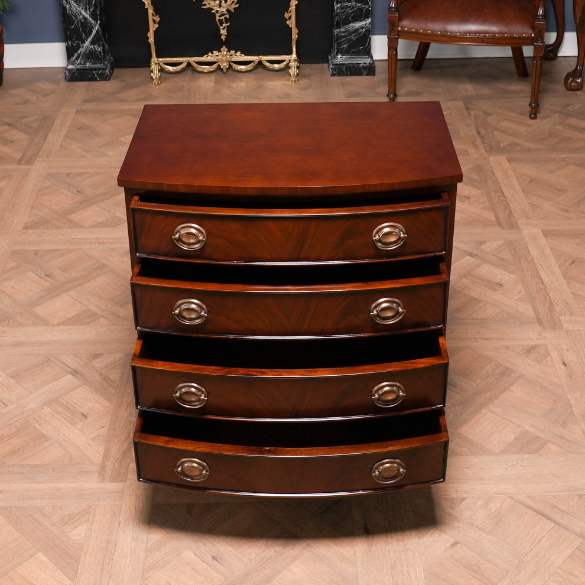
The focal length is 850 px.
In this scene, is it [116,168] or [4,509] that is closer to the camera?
[4,509]

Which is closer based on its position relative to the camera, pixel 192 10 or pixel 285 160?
pixel 285 160

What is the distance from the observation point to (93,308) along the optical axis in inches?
104

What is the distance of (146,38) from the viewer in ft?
14.5

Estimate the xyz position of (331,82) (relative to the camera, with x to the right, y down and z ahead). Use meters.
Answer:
(0.20, -1.06, 4.31)

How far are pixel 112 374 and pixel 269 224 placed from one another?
941 mm

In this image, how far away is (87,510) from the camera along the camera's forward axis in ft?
6.50

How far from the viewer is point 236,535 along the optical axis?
75.6 inches

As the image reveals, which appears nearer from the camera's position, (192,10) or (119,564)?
(119,564)

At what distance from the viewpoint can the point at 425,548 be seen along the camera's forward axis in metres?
1.88

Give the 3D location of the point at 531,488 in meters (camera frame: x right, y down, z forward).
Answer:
(0.57, 0.46, 2.02)

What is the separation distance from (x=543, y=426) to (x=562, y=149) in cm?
174

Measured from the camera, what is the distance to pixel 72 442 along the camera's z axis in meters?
2.17

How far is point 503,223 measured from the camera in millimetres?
3066

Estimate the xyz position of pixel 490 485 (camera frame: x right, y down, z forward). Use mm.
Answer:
(472, 459, 2031)

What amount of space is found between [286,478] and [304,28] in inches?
125

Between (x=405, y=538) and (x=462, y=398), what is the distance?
1.67 ft

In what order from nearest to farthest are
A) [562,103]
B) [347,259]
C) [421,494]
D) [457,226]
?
[347,259]
[421,494]
[457,226]
[562,103]

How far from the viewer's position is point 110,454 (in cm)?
213

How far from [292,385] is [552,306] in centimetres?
122

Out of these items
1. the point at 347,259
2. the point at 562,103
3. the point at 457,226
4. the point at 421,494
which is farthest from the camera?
the point at 562,103

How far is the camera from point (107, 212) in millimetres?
3172

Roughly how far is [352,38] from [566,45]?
117 centimetres
